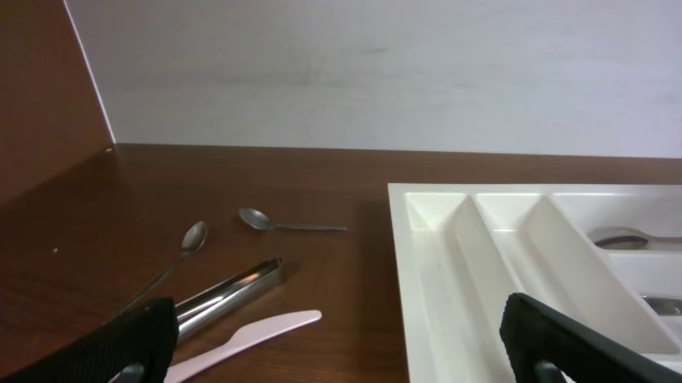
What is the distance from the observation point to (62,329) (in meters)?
0.304

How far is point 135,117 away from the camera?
658 mm

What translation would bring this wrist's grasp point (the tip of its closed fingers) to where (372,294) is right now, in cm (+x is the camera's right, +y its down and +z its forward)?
(3.0, 6.3, 23.3)

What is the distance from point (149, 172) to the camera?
0.573 meters

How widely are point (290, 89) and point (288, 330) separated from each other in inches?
16.54

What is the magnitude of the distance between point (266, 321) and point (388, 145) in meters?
0.401

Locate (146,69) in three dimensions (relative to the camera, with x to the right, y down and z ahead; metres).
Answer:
(-0.347, -0.218, 0.609)

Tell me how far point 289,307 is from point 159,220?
0.790 ft

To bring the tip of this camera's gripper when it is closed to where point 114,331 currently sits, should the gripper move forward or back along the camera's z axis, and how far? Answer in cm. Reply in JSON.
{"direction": "back", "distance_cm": 2.4}

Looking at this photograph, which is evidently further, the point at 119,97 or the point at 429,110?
the point at 119,97

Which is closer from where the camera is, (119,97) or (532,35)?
(532,35)

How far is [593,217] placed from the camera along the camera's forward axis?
0.384 metres

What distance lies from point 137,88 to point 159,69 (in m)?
0.063

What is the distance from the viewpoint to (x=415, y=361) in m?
0.221

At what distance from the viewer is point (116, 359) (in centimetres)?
7.1

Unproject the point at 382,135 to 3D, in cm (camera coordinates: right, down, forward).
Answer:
(7.0, -10.0, 61.0)

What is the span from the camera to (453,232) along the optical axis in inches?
15.95

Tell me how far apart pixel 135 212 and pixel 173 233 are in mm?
89

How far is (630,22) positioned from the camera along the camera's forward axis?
0.480 m

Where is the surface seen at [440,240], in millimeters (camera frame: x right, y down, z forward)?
(115, 57, 403)

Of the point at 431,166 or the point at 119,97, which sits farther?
the point at 119,97

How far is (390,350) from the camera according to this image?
0.275 m

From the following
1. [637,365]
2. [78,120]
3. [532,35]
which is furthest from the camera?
[78,120]

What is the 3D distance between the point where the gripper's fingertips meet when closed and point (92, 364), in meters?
0.056

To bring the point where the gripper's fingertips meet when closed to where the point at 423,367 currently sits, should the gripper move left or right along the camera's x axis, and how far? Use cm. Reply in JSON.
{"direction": "right", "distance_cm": 5.2}

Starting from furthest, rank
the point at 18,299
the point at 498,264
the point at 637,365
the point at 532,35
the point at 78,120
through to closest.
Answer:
the point at 78,120 > the point at 532,35 > the point at 18,299 > the point at 498,264 > the point at 637,365

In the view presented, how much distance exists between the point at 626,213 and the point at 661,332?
0.191m
